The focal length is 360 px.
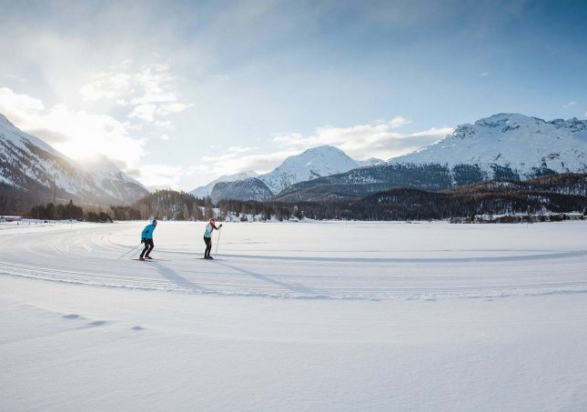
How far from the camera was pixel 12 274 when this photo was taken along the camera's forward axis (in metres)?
11.4

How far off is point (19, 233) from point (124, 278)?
30904 millimetres

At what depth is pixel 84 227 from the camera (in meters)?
47.9

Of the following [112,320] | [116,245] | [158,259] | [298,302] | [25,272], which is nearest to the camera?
[112,320]

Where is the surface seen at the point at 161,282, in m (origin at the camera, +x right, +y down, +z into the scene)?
(-3.89, 2.25, 10.46)

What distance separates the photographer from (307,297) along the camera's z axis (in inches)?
340

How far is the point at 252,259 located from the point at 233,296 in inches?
295

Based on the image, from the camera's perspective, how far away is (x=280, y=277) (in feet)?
37.5

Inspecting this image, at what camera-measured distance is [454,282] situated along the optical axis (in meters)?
10.7

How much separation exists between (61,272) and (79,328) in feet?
24.6

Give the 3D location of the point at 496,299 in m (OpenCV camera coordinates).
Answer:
(4.75, 2.20, 8.37)

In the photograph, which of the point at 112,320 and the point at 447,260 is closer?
the point at 112,320

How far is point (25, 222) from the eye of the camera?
249 ft

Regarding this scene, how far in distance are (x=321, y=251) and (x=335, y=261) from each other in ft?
13.0

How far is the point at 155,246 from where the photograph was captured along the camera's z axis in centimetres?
2157

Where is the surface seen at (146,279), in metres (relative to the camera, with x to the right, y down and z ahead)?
(-4.52, 2.26, 10.88)

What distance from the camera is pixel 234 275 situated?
38.9 feet

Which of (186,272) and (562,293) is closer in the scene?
(562,293)

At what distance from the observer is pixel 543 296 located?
8.66 metres

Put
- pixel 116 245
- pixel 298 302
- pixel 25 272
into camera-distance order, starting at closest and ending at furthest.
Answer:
pixel 298 302 < pixel 25 272 < pixel 116 245

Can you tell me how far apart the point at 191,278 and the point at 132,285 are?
1.79 metres

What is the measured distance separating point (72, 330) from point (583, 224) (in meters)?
76.4

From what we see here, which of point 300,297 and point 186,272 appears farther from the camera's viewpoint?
point 186,272
